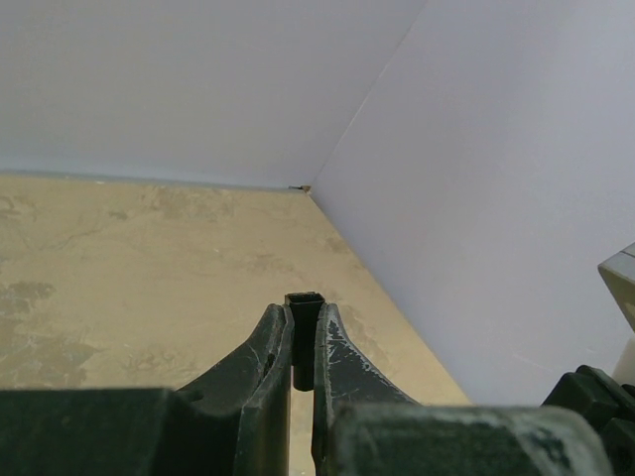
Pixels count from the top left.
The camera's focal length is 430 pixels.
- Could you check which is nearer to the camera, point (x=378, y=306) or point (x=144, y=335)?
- Point (x=144, y=335), by the look of it.
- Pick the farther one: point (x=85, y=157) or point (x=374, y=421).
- Probably point (x=85, y=157).
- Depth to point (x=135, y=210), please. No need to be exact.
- Around 597 mm.
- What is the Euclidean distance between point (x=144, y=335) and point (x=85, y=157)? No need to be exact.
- Around 295 mm, point to point.
